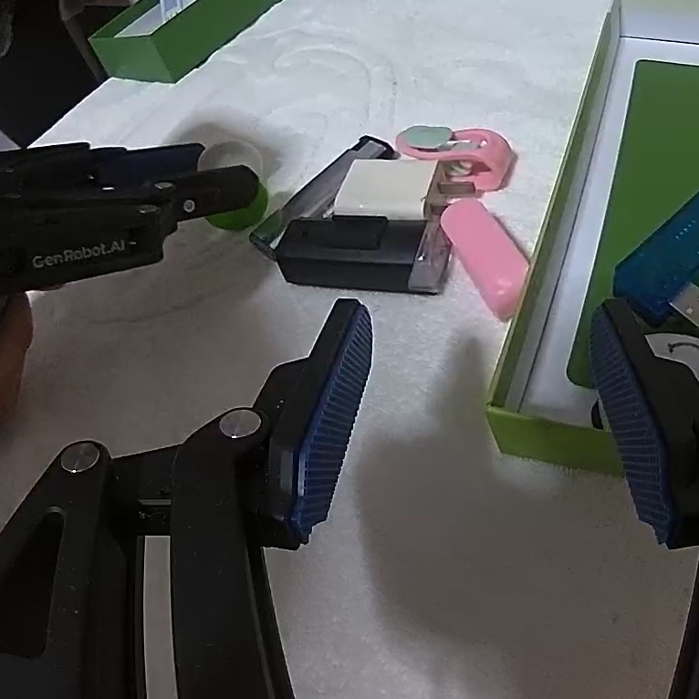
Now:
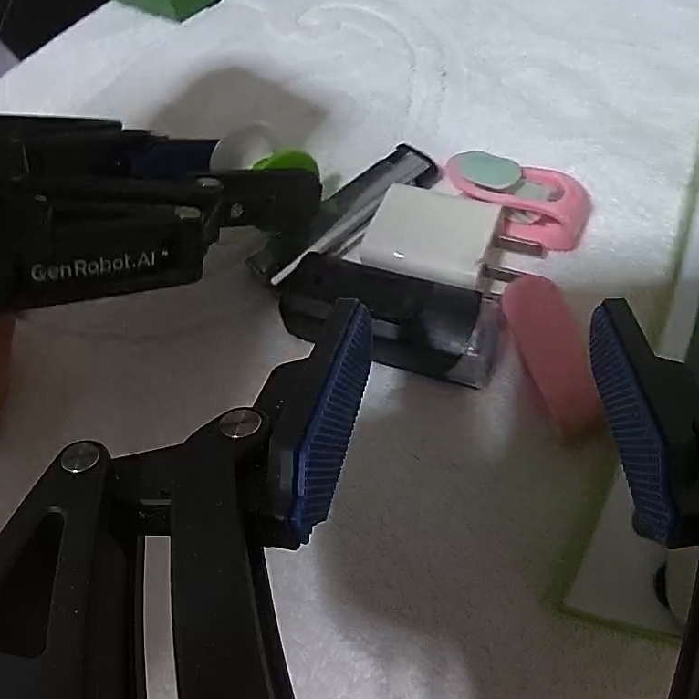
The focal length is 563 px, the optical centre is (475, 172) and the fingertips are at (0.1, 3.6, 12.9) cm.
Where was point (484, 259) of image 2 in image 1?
[426, 198]
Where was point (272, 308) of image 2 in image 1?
[273, 268]
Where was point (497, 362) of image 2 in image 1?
[447, 275]
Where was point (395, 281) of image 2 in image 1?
[360, 222]
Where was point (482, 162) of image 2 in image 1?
[421, 133]
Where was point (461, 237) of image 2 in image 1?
[409, 187]
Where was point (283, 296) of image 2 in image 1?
[279, 253]
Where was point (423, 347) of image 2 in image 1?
[384, 264]
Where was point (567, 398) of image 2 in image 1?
[499, 284]
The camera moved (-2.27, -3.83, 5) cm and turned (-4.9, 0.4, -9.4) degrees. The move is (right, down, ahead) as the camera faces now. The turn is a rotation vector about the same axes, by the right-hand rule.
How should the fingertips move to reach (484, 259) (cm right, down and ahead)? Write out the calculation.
Same point in image 1: (426, 198)
Lens distortion: small
With the camera's turn undone = (426, 198) rotated by (4.9, -0.4, 9.4) degrees = (422, 141)
Shift in y = 141 − 259 = -118 px
Pixels from centre = 141 − 172 = -31 px
Depth = (focal length × move down − pixels from centre × move ahead) / shift = (563 × (-3.83) − (-31) × 5) / (-118) = (-2156.29 − (-155)) / (-118) = -2001.29 / (-118) = 17.0 cm
Right of the camera = (x − centre x) × depth / focal length = (484 − 475) × 17.0 / 563 = 0.3 cm
Down from the camera = (y − centre y) × depth / focal length = (259 − 172) × 17.0 / 563 = 2.6 cm
From the fingertips = (right, down, depth) − fingertips = (0.3, 2.6, 17.0) − (0.1, 3.6, 12.9) = (0.2, -1.0, 4.1) cm
Is that point where the fingertips would close? no
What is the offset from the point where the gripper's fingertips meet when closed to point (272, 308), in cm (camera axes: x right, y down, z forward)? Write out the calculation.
Same point in image 1: (273, 268)
Lens distortion: large, but it mostly cancels out here
With the camera's turn undone = (273, 268) rotated by (4.9, -0.4, 9.4) degrees = (261, 185)
Shift in y = 185 − 308 = -123 px
Pixels from centre = 185 − 172 = 13 px
Depth = (focal length × move down − pixels from centre × move ahead) / shift = (563 × (-3.83) − 13 × 5) / (-123) = (-2156.29 − 65) / (-123) = -2221.29 / (-123) = 18.1 cm
Right of the camera ≈ -7.0 cm
Down from the camera ≈ 4.7 cm
From the fingertips = (right, down, depth) − fingertips = (-7.0, 4.7, 18.1) − (0.1, 3.6, 12.9) = (-7.1, 1.1, 5.2) cm
Is that point where the fingertips would close? no
